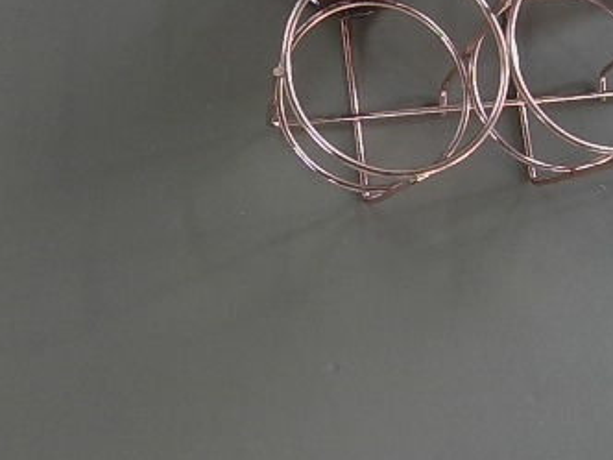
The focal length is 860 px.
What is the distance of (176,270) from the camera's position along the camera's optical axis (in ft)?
1.362

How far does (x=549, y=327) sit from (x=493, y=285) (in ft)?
0.117

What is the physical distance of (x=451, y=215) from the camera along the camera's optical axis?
429 millimetres

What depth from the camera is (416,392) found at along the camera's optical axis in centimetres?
42.2

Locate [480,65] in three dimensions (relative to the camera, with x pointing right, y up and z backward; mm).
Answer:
(90, 85, -436)

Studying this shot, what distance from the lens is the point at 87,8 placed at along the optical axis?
41.9 cm

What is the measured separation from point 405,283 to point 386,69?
10.9 cm

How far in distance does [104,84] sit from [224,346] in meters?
0.137

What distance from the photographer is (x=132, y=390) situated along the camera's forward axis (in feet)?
1.346

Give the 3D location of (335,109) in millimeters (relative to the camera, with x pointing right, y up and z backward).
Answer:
(14, 60, -427)

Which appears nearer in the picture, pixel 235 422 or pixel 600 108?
pixel 235 422

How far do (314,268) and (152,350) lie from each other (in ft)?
0.276

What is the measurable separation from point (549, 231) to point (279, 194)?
13.9 centimetres

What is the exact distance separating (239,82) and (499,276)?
16.2 centimetres

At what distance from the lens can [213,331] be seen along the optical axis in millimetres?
415

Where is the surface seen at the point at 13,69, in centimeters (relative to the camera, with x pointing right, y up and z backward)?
(-13.7, 7.6, -41.4)

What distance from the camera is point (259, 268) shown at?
41.9 centimetres

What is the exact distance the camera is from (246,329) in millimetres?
416

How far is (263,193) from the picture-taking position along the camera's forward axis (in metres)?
0.421
